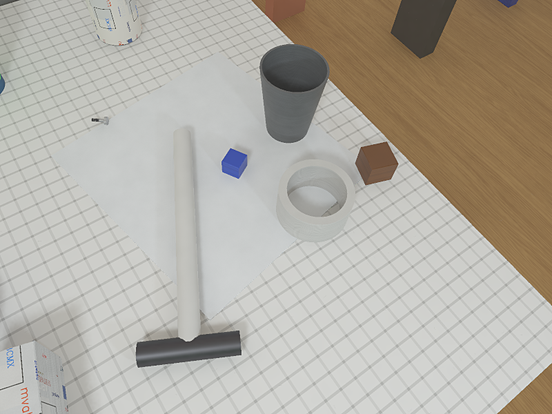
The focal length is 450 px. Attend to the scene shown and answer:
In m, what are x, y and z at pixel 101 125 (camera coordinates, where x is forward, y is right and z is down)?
(0.658, -0.253, -0.117)

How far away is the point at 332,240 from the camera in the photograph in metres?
0.590

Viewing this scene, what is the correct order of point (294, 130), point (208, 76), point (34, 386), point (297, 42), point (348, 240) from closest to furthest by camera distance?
1. point (34, 386)
2. point (348, 240)
3. point (294, 130)
4. point (208, 76)
5. point (297, 42)

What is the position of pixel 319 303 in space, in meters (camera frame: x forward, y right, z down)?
(0.545, 0.052, 0.116)

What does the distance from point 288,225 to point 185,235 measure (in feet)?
0.419

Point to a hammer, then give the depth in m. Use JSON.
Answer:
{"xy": [186, 280], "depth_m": 0.521}

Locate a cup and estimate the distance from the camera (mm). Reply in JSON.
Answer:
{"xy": [292, 76], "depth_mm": 643}

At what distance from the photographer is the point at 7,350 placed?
1.391ft

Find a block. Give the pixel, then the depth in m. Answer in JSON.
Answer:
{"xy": [376, 163], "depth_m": 0.606}

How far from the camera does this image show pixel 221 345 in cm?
48.6

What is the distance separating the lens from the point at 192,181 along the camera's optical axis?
1.972 feet

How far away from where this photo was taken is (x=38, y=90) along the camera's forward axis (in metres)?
0.688

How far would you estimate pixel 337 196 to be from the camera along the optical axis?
61.4cm

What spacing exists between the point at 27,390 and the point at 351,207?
1.268ft

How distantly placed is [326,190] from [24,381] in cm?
40.8

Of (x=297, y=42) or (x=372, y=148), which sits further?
(x=297, y=42)

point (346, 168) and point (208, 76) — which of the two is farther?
point (208, 76)

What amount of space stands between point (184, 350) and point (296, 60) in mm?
398

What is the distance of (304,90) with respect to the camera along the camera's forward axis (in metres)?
0.653

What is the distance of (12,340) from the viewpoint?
1.647ft
